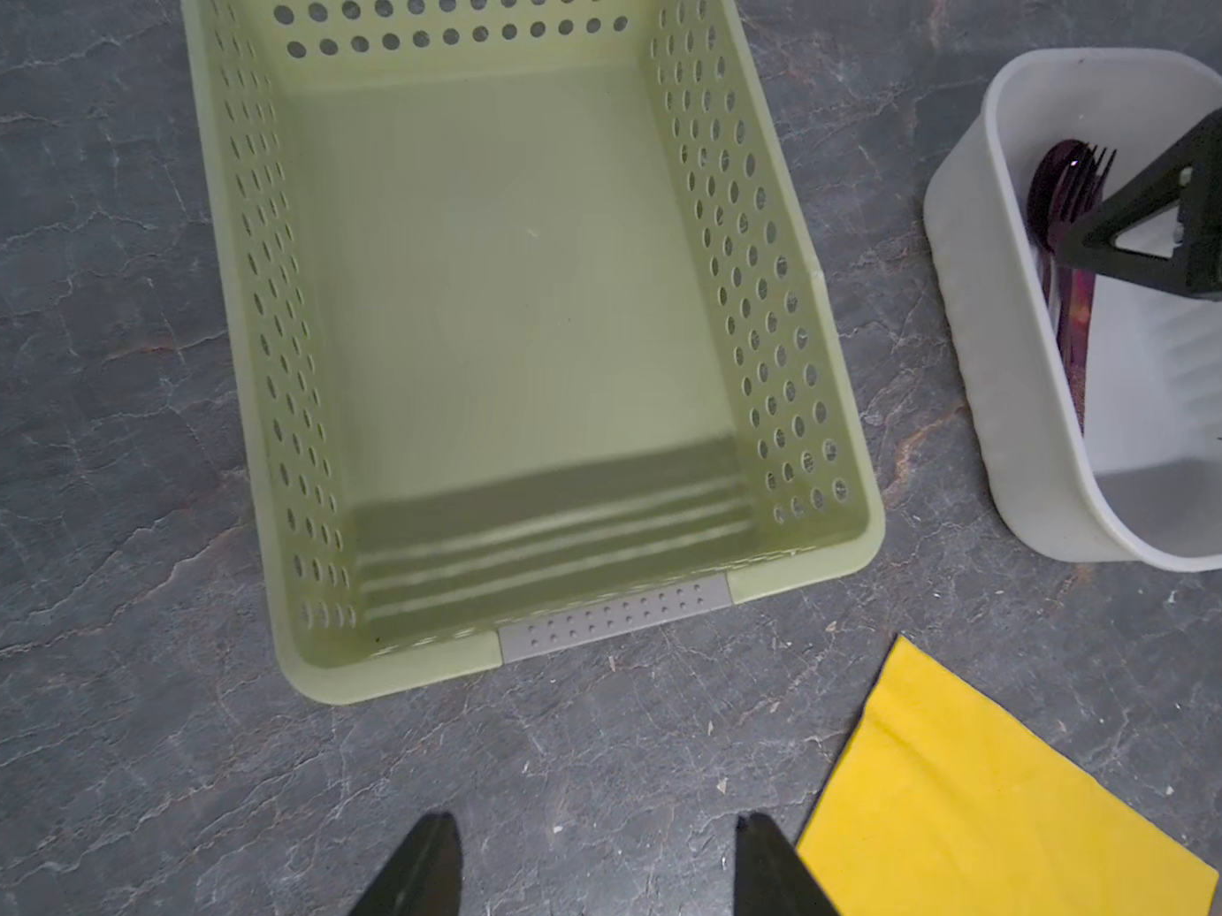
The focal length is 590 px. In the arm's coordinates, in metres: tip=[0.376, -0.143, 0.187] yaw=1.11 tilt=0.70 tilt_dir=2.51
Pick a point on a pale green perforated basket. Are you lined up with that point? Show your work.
Pale green perforated basket: at (864, 515)
Spot straight below the gripper: (531, 727)
Gap right in the picture ≈ 0.116 m
Gap up in the picture ≈ 0.076 m
Picture right, in the arm's axes = (cos(yaw), sin(yaw)) = (cos(1.11), sin(1.11)) = (0.445, 0.896)
Picture up, in the arm's axes = (-sin(yaw), cos(yaw)) = (-0.896, 0.445)
Move = gap right × picture right + gap up × picture up = 0.116 × (0.445, 0.896) + 0.076 × (-0.896, 0.445) = (-0.016, 0.138) m
Target = tip + move = (0.376, -0.143) + (-0.016, 0.138) = (0.360, -0.005) m
Length of the move = √((-0.016)² + 0.138²) = 0.139 m
Lined up (within 0.02 m)? 0.139 ≥ 0.02, so no
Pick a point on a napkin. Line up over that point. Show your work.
Napkin: at (1001, 872)
Spot straight below the gripper: (531, 727)
Gap right in the picture ≈ 0.224 m
Gap up in the picture ≈ -0.066 m
Picture right, in the arm's axes = (cos(yaw), sin(yaw)) = (cos(1.11), sin(1.11)) = (0.445, 0.896)
Picture up, in the arm's axes = (-sin(yaw), cos(yaw)) = (-0.896, 0.445)
Move = gap right × picture right + gap up × picture up = 0.224 × (0.445, 0.896) + (-0.066) × (-0.896, 0.445) = (0.159, 0.171) m
Target = tip + move = (0.376, -0.143) + (0.159, 0.171) = (0.535, 0.028) m
Length of the move = √(0.159² + 0.171²) = 0.233 m
Already lined up (within 0.02 m)? 0.233 ≥ 0.02, so no
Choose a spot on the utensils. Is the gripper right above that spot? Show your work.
Utensils: at (1062, 184)
Spot straight below the gripper: (531, 727)
Gap right in the picture ≈ 0.295 m
Gap up in the picture ≈ 0.274 m
Picture right, in the arm's axes = (cos(yaw), sin(yaw)) = (cos(1.11), sin(1.11)) = (0.445, 0.896)
Picture up, in the arm's axes = (-sin(yaw), cos(yaw)) = (-0.896, 0.445)
Move = gap right × picture right + gap up × picture up = 0.295 × (0.445, 0.896) + 0.274 × (-0.896, 0.445) = (-0.114, 0.386) m
Target = tip + move = (0.376, -0.143) + (-0.114, 0.386) = (0.262, 0.243) m
Length of the move = √((-0.114)² + 0.386²) = 0.402 m
Lined up (within 0.02 m)? 0.402 ≥ 0.02, so no
